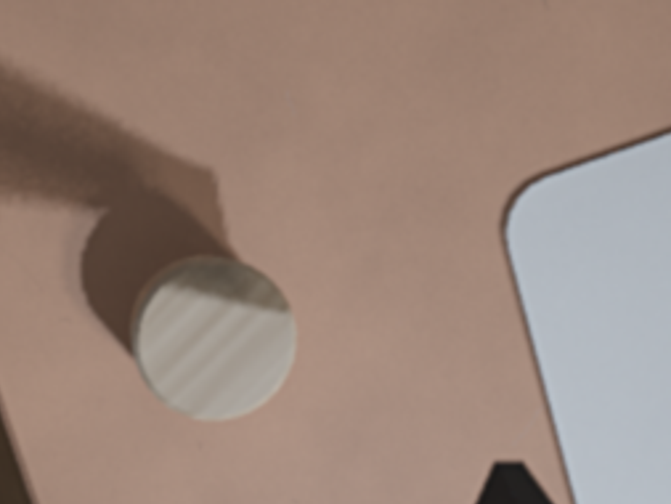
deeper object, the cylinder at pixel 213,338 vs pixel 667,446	Pixel 667,446
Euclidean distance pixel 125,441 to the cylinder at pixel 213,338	38 mm
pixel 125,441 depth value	143 mm
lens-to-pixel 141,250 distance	144 mm
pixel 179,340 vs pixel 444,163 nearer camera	Pixel 179,340
